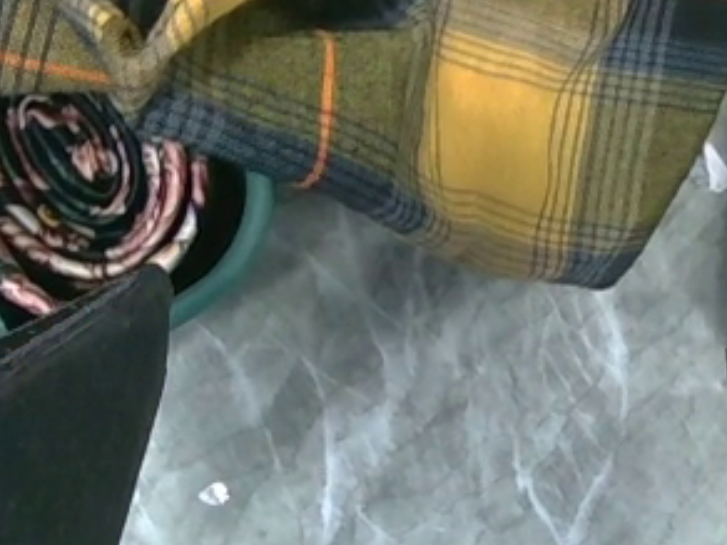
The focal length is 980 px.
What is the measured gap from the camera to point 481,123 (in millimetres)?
248

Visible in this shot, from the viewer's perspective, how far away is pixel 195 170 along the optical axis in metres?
0.21

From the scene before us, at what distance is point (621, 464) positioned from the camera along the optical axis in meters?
0.29

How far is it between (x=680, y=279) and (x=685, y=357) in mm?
23

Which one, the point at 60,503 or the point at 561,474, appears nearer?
the point at 60,503

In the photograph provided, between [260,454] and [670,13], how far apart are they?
6.48 inches

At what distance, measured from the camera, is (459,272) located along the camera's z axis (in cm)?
28.7

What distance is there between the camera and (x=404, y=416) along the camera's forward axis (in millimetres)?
283

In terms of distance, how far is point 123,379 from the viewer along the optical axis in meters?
0.14

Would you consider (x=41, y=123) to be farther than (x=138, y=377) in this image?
Yes

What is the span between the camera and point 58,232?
0.23 m

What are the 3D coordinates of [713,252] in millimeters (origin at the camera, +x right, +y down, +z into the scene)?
(109, -6, 293)

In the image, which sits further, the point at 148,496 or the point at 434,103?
the point at 148,496

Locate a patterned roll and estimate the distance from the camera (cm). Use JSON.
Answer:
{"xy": [41, 180], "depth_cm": 24.2}

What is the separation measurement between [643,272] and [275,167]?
144 millimetres

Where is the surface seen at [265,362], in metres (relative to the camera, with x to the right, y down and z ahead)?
(-0.027, 0.024, 0.281)

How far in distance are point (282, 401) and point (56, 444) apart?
164 millimetres

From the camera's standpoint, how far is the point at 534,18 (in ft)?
0.81
